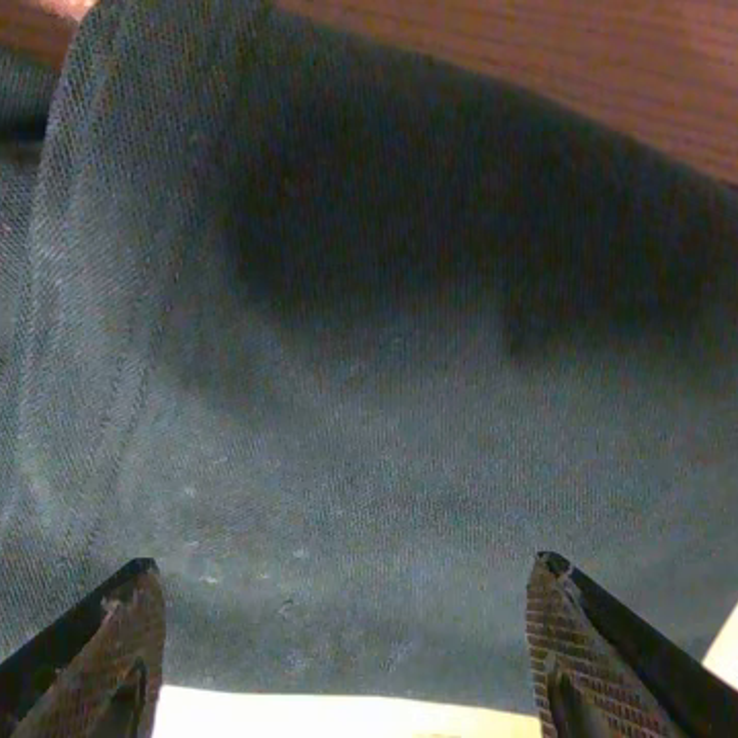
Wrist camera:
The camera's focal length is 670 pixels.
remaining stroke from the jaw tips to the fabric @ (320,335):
7 centimetres
